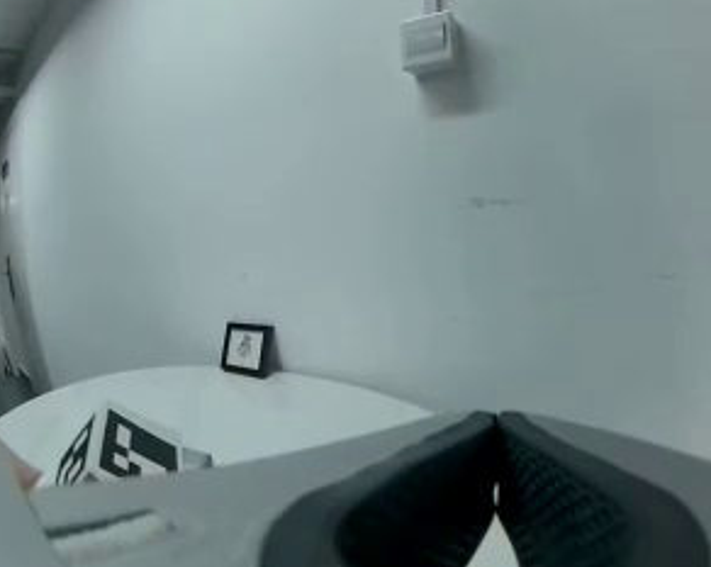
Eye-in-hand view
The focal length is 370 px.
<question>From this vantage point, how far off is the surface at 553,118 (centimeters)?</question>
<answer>44.8 cm</answer>
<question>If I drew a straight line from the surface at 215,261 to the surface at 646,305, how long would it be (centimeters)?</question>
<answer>92.6 cm</answer>
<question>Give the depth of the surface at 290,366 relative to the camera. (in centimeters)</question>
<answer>86.5 cm</answer>
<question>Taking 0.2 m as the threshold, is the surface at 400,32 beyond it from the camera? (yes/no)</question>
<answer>yes</answer>
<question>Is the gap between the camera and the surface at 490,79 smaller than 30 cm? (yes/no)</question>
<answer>no</answer>
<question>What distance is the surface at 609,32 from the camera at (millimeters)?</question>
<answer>369 mm</answer>
